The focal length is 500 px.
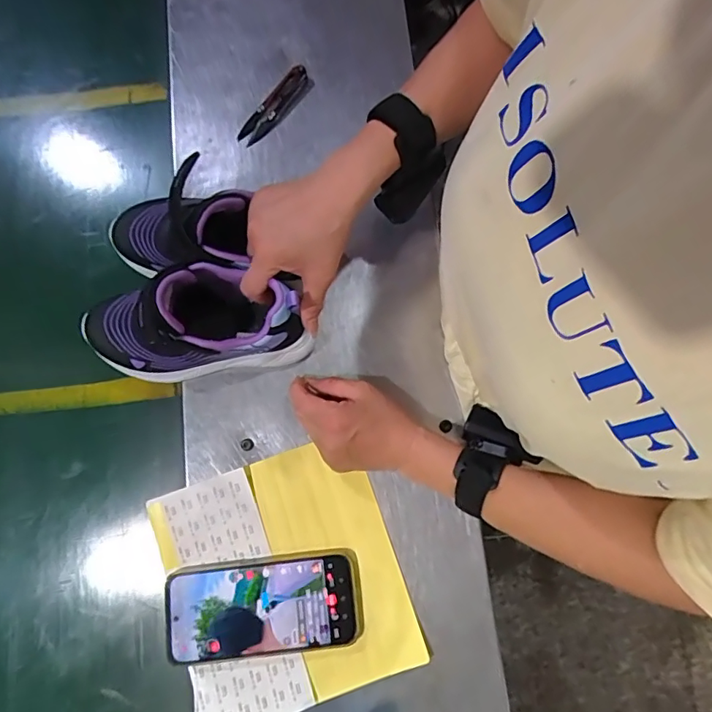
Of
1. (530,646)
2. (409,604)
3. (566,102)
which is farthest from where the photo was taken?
(530,646)

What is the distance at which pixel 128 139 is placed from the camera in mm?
588

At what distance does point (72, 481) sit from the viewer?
0.485 m

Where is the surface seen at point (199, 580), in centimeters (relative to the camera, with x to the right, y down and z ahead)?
(-13.5, 19.5, 43.1)

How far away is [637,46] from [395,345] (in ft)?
1.088

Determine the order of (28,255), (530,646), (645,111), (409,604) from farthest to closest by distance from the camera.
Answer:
(530,646)
(28,255)
(409,604)
(645,111)

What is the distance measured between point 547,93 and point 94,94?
51.1cm

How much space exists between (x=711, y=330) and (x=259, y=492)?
1.221ft

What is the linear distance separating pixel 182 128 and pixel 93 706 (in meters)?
0.554

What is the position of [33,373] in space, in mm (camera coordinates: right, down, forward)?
(-575, 32, 886)

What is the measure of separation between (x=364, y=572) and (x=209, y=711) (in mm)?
169

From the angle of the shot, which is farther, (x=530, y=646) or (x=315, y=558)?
(x=530, y=646)

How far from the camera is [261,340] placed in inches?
16.39

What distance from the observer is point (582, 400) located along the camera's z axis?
0.247 meters

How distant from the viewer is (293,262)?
395 mm

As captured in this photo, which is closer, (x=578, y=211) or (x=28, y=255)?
(x=578, y=211)

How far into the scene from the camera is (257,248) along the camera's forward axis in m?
0.388

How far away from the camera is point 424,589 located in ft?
1.458

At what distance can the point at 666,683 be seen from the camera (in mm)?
1019

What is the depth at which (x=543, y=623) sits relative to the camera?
1048 millimetres

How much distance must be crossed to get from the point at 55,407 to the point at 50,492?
82 millimetres

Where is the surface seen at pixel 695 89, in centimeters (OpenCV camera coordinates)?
(12.0, -9.4, 17.5)

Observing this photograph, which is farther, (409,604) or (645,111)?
(409,604)
